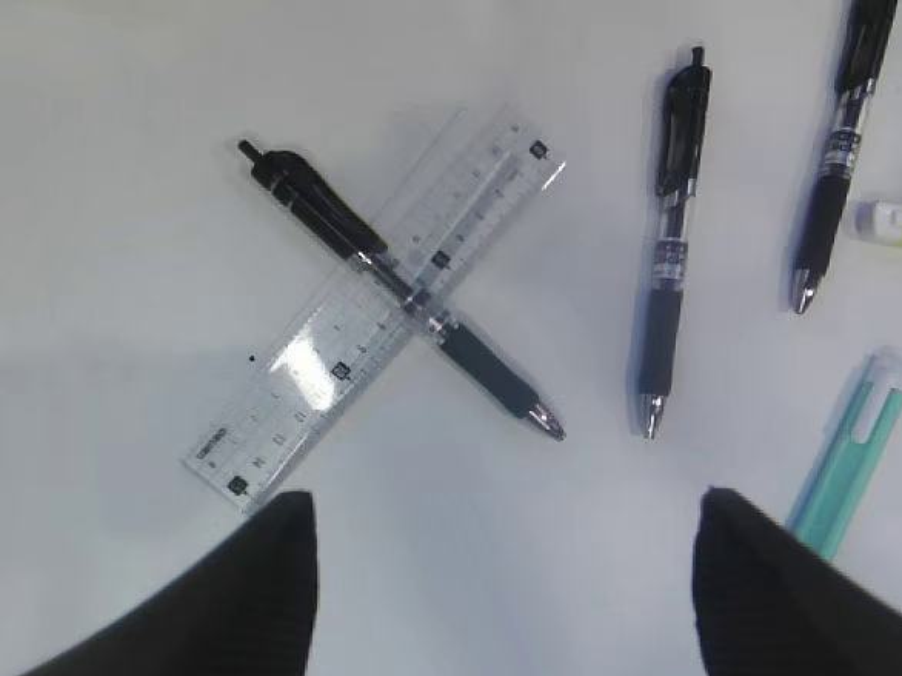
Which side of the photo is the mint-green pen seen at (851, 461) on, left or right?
Right.

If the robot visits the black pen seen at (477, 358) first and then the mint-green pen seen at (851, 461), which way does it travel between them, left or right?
Right.

